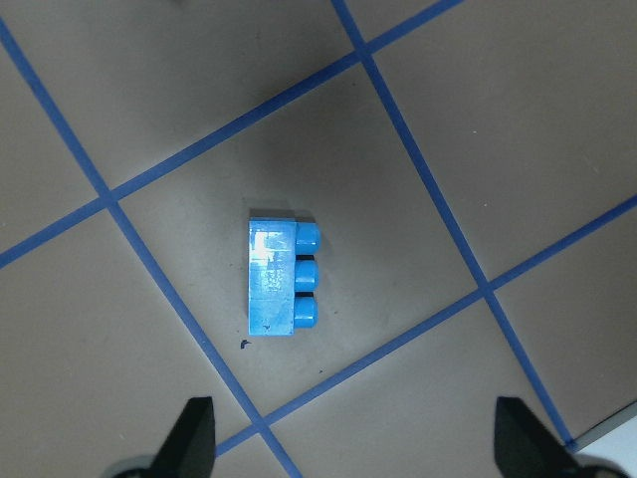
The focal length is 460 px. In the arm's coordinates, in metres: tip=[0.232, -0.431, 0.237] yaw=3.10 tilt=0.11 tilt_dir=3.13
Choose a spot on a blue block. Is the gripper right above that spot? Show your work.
Blue block: at (280, 276)
Going straight down, the gripper lands at: (309, 282)
Offset right in the image ≈ -0.023 m
Offset up in the image ≈ 0.007 m
Image right, in the arm's axes = (cos(yaw), sin(yaw)) = (cos(3.10), sin(3.10)) = (-0.999, 0.042)
Image up, in the arm's axes = (-sin(yaw), cos(yaw)) = (-0.042, -0.999)
Move = offset right × image right + offset up × image up = -0.023 × (-0.999, 0.042) + 0.007 × (-0.042, -0.999) = (0.023, -0.008) m
Target = tip + move = (0.232, -0.431) + (0.023, -0.008) = (0.255, -0.439) m
Distance to move = √(0.023² + (-0.008)²) = 0.024 m
Lined up (within 0.02 m)? 0.024 ≥ 0.02, so no
